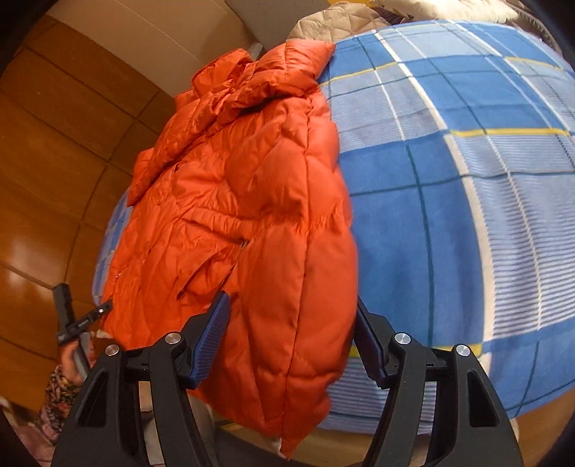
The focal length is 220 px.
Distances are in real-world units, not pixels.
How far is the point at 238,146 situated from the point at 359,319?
0.21 m

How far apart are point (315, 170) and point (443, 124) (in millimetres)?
133

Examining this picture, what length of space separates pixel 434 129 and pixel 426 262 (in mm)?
118

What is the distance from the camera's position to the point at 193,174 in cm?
25.9

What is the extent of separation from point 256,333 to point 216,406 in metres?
0.06

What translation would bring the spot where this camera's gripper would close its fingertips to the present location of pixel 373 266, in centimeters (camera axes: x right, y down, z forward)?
(5.4, -2.0, 0.6)

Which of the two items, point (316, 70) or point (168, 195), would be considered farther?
point (168, 195)

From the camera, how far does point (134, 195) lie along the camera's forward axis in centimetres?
41.1

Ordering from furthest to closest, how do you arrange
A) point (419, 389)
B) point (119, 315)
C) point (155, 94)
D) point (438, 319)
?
1. point (155, 94)
2. point (119, 315)
3. point (438, 319)
4. point (419, 389)

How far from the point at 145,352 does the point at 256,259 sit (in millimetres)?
77

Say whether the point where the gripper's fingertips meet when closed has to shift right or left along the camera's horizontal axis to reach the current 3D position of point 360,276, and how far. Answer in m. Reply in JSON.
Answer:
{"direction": "right", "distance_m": 0.047}

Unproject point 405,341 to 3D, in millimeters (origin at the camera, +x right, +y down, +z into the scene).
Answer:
(45, 38, 70)

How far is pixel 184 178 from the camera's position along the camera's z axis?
0.870 ft

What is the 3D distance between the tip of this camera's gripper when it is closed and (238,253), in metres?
0.05

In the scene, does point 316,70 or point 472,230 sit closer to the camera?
point 472,230

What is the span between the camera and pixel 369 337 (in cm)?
8.0

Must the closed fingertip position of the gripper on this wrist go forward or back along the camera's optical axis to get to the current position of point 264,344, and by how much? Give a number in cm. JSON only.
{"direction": "back", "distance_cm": 3.3}

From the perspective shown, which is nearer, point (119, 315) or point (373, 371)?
point (373, 371)

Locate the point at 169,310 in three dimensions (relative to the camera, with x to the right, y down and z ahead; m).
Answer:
(-0.101, 0.060, 0.167)

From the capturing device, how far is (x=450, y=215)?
0.12 m

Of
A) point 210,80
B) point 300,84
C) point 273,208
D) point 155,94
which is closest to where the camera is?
point 273,208

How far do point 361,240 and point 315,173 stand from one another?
5.6cm

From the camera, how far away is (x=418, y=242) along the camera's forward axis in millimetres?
122

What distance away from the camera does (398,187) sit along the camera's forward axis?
14.4cm

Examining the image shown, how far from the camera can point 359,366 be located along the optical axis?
112 mm

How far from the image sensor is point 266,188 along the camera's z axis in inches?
5.75

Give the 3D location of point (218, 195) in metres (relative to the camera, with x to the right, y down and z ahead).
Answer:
(-0.071, -0.048, 0.224)
